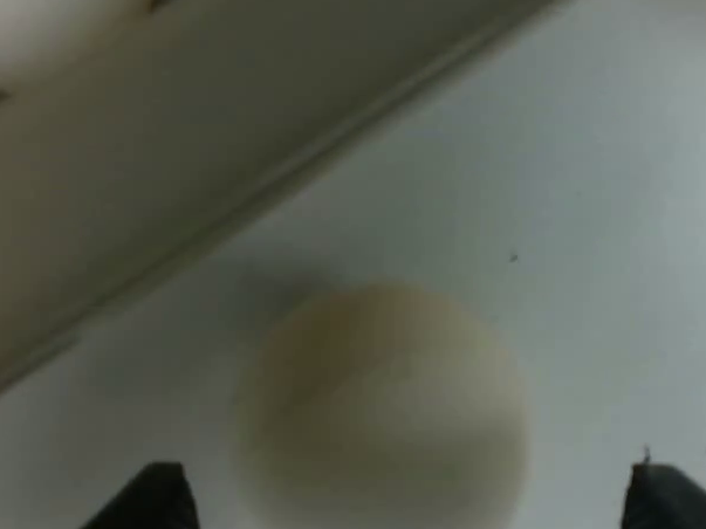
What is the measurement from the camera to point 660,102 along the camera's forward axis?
0.181 metres

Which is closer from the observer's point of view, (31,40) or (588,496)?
(31,40)

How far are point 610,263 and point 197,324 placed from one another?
68 mm

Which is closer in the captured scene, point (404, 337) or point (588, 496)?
point (404, 337)

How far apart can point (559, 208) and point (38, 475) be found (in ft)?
0.296

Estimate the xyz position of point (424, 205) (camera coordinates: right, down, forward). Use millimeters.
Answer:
(11, -9, 169)

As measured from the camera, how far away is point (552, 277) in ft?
0.558

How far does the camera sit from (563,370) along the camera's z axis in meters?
0.167

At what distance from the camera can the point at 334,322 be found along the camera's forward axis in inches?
5.79

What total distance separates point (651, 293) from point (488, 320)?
0.094 feet

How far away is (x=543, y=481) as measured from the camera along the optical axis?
0.162 m

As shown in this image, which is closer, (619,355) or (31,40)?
(31,40)

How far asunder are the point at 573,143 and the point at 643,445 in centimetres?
5.1

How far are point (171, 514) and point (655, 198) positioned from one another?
107 millimetres

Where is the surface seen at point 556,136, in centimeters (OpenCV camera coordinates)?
(3.4, -2.1, 17.6)

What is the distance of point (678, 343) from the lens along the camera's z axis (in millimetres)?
171

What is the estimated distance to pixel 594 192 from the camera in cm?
17.5

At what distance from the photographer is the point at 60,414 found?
0.152 meters

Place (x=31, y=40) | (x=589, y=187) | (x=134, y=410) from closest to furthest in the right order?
(x=31, y=40), (x=134, y=410), (x=589, y=187)

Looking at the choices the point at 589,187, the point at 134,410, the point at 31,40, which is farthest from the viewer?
the point at 589,187

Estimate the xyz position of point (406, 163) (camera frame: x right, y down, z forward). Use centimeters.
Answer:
(0.9, -1.6, 17.0)

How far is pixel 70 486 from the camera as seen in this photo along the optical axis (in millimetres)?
150

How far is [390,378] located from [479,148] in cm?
5.3
